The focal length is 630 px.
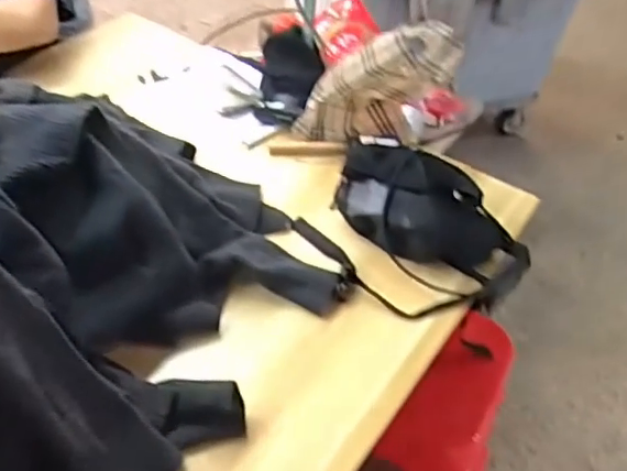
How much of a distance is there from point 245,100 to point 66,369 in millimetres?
694

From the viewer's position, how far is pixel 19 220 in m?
0.628

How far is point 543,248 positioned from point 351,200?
1.531 meters

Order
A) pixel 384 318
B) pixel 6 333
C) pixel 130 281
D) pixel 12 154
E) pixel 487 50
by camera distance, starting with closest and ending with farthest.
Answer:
pixel 6 333 < pixel 12 154 < pixel 130 281 < pixel 384 318 < pixel 487 50

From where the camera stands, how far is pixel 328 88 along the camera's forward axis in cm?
107.7

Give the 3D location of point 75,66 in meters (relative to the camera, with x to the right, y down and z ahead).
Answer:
(-0.466, -0.330, 1.231)

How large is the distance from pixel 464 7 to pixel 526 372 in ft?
3.088

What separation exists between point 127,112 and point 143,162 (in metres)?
0.371

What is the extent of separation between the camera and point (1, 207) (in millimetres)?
616

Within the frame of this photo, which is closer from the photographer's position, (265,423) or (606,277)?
(265,423)

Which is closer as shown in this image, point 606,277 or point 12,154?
point 12,154

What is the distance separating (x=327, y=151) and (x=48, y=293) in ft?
1.886

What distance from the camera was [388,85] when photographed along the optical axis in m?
1.093

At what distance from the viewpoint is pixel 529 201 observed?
41.55 inches

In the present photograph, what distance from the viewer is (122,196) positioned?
75.0 cm

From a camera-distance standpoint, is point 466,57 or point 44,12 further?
point 466,57

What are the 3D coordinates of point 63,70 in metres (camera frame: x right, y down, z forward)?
(-0.484, -0.318, 1.217)

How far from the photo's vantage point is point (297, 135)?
112.3 centimetres

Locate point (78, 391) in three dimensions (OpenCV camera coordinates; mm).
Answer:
(-229, 152, 614)

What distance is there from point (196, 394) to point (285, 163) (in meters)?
0.487

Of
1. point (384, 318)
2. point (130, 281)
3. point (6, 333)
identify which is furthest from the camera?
point (384, 318)

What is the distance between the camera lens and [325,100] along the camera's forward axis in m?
1.088

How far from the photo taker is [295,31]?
1172mm
